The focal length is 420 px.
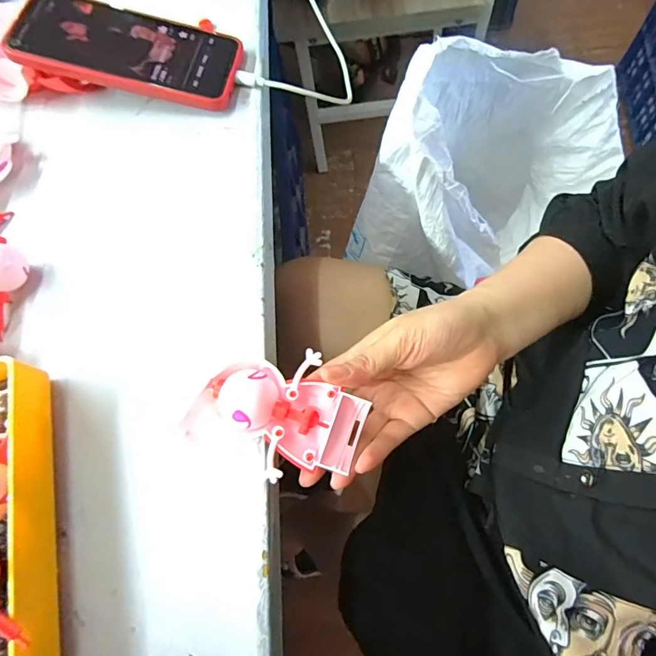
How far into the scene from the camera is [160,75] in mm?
339

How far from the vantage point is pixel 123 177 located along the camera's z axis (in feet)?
1.157

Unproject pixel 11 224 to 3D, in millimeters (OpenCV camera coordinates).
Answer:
(-239, -78, 338)

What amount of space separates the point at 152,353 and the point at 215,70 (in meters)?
0.230

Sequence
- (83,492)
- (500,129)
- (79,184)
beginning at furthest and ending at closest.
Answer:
(500,129)
(79,184)
(83,492)

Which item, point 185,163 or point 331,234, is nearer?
point 185,163

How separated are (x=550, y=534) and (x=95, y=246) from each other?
15.22 inches

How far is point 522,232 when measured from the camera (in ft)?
2.084

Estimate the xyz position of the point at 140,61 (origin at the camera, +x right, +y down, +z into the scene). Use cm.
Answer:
(-14.5, -20.8, 34.0)

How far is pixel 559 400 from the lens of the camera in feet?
1.015

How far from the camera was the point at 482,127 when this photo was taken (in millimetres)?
523

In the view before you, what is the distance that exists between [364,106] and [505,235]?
0.558 meters

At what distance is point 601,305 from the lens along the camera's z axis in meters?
0.353

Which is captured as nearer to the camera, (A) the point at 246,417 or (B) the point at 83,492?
(A) the point at 246,417

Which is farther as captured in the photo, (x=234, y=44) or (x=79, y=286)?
(x=234, y=44)

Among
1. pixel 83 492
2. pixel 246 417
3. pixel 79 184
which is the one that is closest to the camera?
pixel 246 417

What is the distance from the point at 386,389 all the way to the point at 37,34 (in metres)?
0.373

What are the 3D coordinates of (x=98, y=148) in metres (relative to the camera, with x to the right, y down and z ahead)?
(-0.188, -0.148, 0.362)

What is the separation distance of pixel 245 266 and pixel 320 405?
0.116 m

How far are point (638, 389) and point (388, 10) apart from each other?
0.848 meters

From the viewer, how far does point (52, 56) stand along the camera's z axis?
1.078 feet

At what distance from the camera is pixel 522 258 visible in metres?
0.311

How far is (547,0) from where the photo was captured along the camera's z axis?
131.5cm
